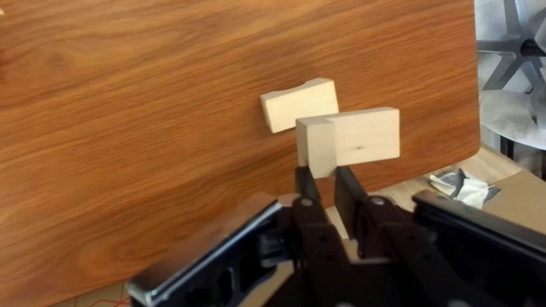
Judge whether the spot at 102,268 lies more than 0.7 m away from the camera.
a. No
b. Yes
a
